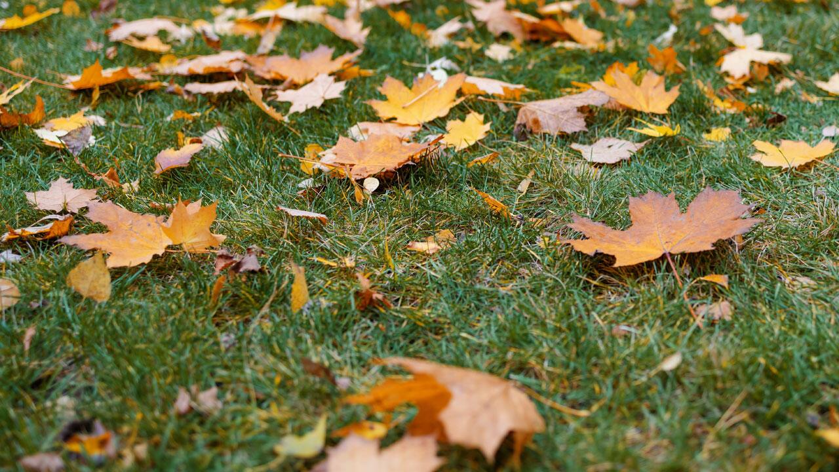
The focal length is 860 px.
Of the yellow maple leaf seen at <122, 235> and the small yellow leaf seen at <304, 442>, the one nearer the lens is the small yellow leaf.
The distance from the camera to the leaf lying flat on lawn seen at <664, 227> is 69.5 cm.
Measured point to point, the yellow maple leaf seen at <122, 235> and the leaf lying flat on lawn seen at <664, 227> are 44.3 cm apart.
